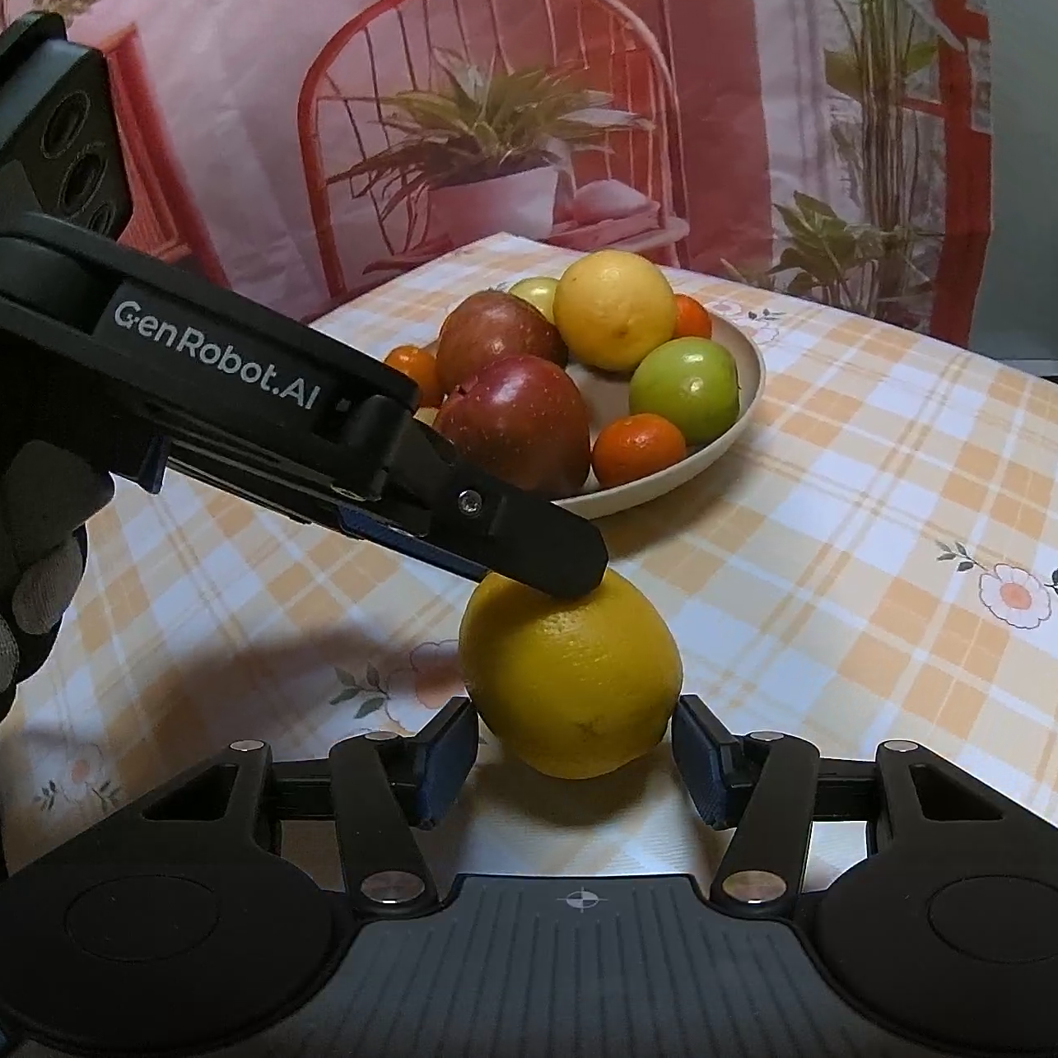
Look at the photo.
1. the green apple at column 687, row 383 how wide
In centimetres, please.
4.6 centimetres
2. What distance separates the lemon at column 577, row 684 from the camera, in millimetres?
122 millimetres
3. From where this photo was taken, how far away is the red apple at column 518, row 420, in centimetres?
20.7 centimetres
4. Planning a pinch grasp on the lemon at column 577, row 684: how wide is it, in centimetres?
4.8 centimetres
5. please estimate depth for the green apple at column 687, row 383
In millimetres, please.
235 millimetres
